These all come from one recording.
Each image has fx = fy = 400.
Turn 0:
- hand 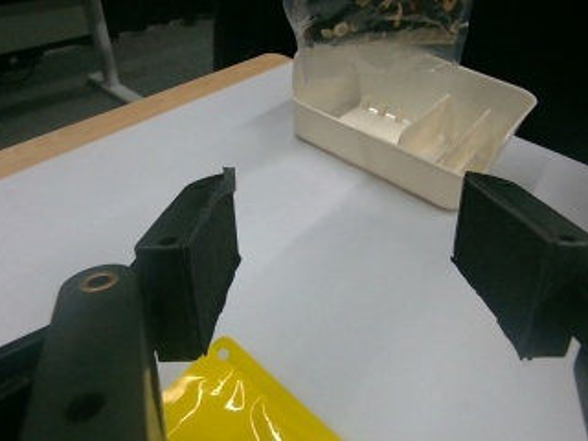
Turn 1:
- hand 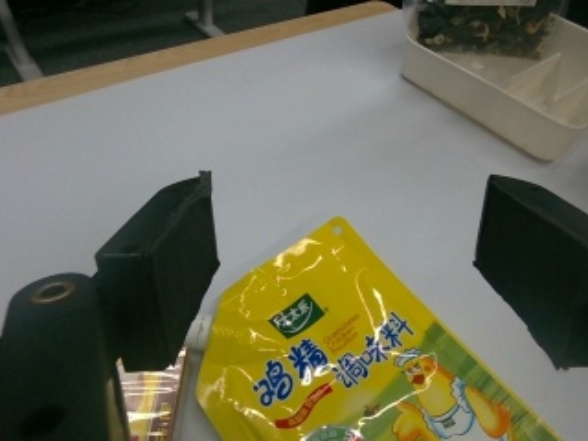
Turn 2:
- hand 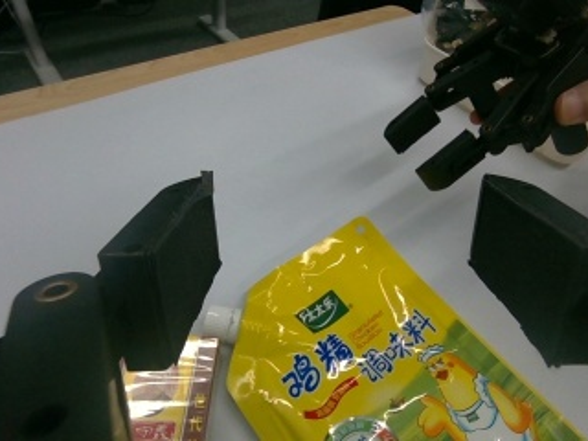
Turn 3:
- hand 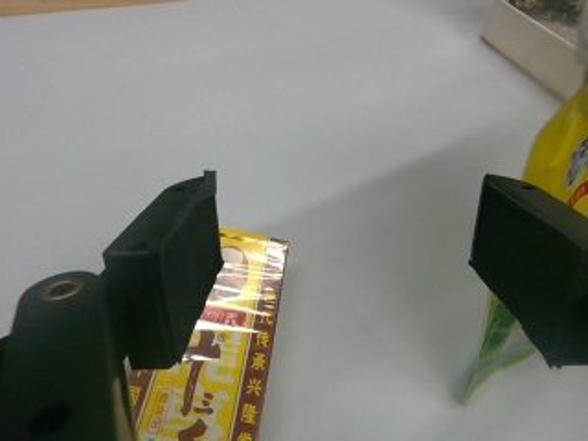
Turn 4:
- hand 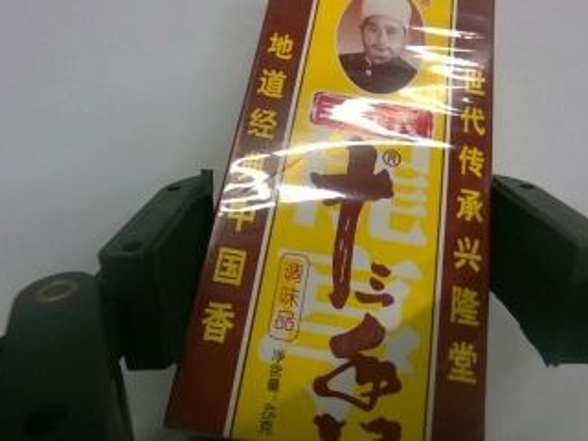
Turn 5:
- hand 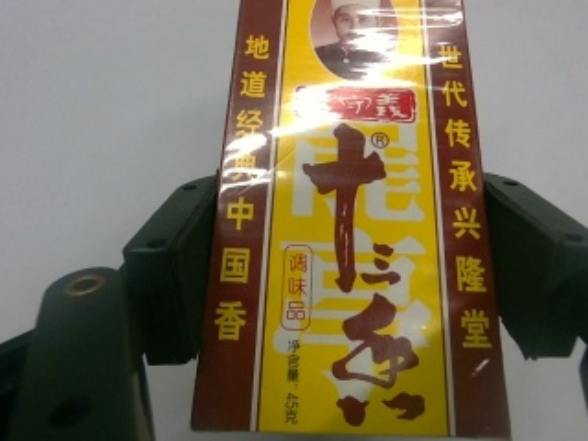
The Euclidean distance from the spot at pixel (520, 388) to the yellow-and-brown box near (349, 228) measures 9.6 cm.
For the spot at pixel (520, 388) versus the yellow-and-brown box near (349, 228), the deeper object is the spot at pixel (520, 388).
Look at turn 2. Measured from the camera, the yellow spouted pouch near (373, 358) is 23.8 cm away.
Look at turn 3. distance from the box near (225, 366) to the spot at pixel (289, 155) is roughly 16.3 cm
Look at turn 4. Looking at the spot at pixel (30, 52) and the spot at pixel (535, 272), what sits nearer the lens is the spot at pixel (535, 272).
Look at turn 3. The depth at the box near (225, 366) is 17.4 cm.
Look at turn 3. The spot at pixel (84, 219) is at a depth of 23.0 cm.
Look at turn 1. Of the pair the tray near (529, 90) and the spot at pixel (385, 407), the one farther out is the tray near (529, 90).
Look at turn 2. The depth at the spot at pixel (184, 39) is 183.1 cm.
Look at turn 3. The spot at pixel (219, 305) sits 19.0 cm from the camera.
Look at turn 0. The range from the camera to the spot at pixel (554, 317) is 7.5 cm.
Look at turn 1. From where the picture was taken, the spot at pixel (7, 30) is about 140.9 cm away.
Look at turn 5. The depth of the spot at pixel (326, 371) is 6.7 cm.
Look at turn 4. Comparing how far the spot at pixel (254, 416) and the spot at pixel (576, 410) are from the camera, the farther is the spot at pixel (576, 410).
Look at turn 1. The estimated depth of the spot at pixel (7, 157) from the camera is 33.2 cm.
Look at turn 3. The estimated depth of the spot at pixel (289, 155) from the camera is 29.1 cm.
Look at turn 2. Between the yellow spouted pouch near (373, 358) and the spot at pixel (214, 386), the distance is 9.5 cm.
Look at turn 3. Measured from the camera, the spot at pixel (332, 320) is 22.0 cm away.
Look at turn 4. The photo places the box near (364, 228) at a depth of 8.0 cm.
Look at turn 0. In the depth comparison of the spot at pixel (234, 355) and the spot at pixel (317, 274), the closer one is the spot at pixel (234, 355).
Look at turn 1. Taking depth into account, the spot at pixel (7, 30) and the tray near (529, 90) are 164.1 cm apart.
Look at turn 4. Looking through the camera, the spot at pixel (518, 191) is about 7.6 cm away.
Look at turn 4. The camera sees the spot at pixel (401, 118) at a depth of 8.9 cm.
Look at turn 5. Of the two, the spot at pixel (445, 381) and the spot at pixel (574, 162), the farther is the spot at pixel (574, 162).
